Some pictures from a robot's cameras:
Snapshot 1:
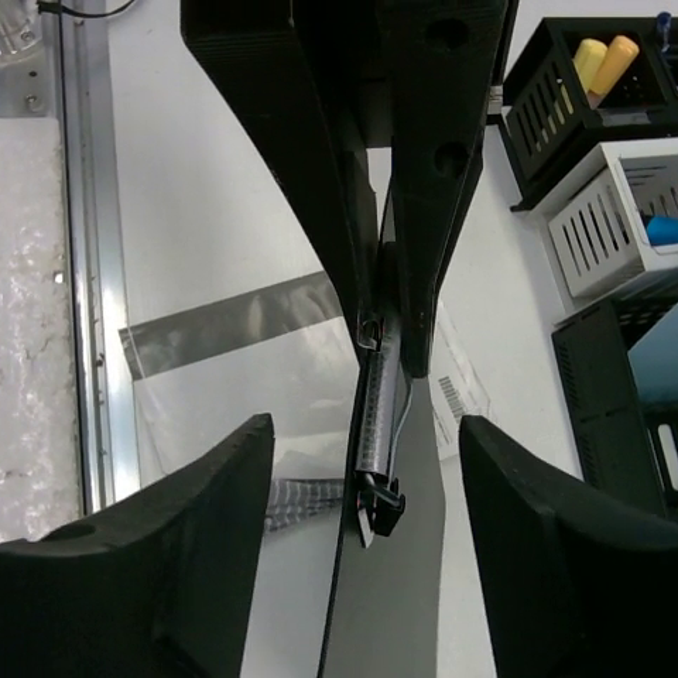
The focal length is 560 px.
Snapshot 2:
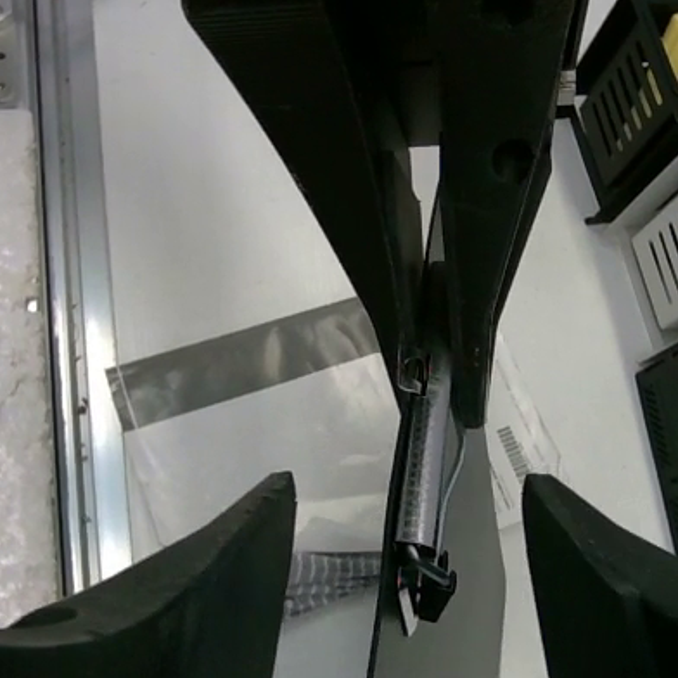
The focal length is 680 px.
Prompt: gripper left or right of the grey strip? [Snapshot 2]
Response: right

